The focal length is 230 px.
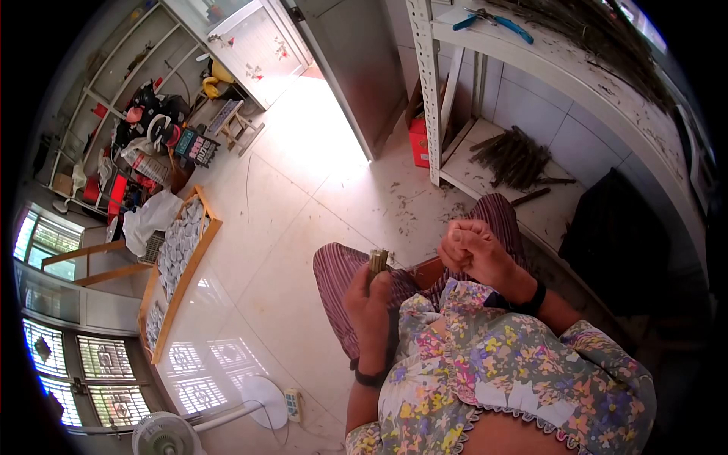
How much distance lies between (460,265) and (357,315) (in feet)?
0.502

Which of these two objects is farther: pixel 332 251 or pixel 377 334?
pixel 332 251

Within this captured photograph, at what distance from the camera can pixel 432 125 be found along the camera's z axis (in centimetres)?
68.6

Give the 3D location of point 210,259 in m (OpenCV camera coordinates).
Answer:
(-1.173, 0.133, 1.426)

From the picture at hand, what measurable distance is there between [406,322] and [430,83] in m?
0.586

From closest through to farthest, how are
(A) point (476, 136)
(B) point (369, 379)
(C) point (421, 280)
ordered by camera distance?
(B) point (369, 379) < (C) point (421, 280) < (A) point (476, 136)

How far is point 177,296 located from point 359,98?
191.6 cm

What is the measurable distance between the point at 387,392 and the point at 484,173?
91.6cm

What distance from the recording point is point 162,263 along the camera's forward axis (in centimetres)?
146.5

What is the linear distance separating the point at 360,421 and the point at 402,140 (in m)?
1.287

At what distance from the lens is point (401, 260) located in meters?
1.058

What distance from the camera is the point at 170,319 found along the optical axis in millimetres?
1371

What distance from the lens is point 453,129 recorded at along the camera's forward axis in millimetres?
1035

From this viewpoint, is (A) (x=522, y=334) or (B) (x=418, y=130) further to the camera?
(B) (x=418, y=130)

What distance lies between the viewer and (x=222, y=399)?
2069mm

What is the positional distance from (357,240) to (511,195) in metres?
0.739

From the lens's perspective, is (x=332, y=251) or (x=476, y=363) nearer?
(x=476, y=363)

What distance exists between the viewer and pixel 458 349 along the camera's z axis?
0.865 ft

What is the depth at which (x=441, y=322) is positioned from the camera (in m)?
0.335

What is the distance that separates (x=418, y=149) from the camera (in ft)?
3.282

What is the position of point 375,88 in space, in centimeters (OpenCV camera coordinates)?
(2.5, -71.4, 92.4)

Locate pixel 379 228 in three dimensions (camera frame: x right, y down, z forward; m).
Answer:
(0.047, -0.059, 1.124)

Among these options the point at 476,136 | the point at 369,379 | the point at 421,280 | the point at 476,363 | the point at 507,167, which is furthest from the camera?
the point at 476,136
